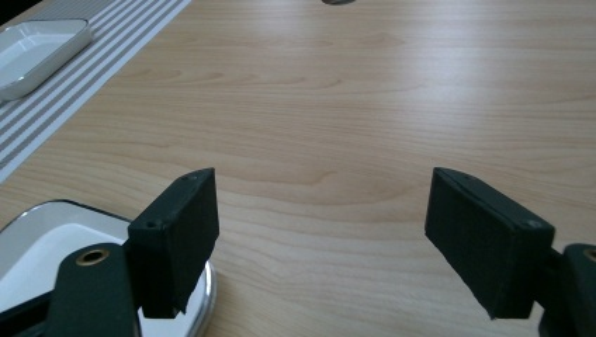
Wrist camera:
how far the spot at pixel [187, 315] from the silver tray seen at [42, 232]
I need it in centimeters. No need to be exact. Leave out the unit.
12
